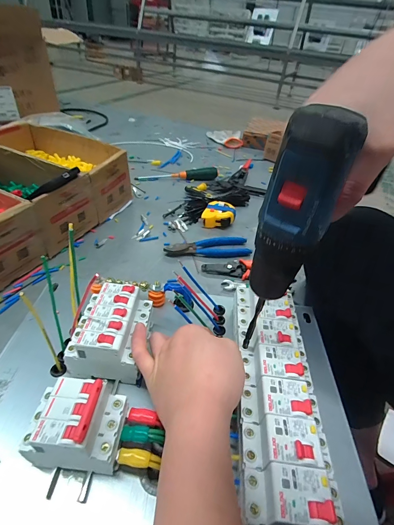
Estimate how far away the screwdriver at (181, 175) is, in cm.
80.4
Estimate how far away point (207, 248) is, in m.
0.546
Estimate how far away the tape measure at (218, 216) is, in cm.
63.6
